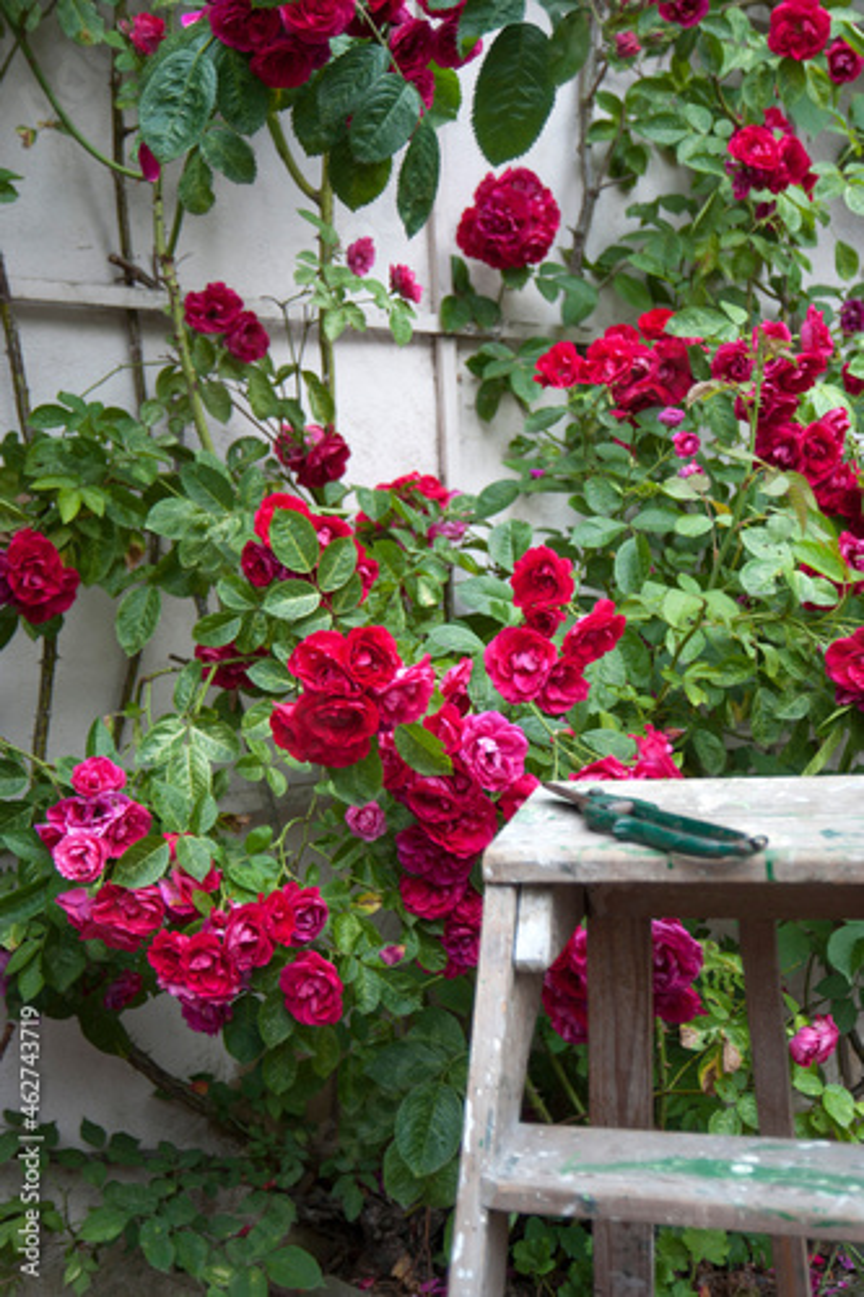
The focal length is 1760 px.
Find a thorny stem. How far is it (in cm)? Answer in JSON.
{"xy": [180, 320], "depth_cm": 207.2}
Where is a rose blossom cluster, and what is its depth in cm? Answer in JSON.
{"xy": [247, 950], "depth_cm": 162.8}
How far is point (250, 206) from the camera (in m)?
2.270
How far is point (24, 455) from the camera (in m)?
1.980
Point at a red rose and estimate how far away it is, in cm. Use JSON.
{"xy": [325, 727], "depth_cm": 149.5}
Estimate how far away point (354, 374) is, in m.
2.339
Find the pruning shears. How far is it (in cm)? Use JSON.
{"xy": [657, 826], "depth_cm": 125.8}
